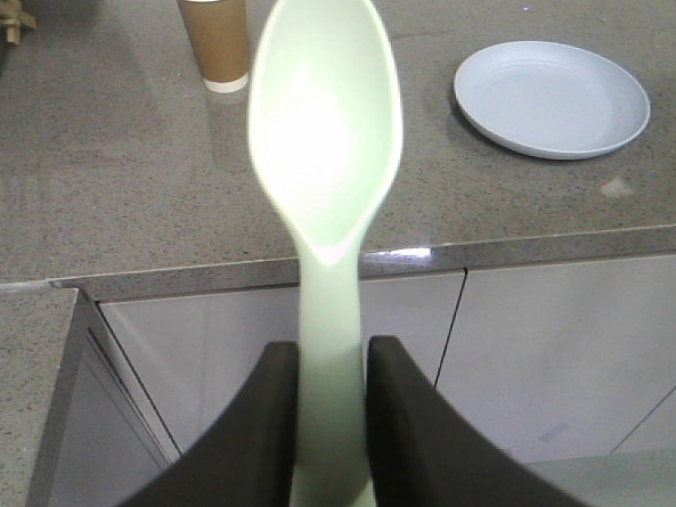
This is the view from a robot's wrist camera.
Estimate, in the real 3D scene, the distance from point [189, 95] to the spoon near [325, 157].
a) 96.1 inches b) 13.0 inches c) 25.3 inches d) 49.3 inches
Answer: c
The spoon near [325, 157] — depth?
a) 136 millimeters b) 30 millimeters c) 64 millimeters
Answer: a
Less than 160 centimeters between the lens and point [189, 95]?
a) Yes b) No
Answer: a
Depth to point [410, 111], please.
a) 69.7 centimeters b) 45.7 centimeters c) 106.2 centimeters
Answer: a
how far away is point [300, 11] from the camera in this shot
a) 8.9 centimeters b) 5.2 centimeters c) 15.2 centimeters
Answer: c
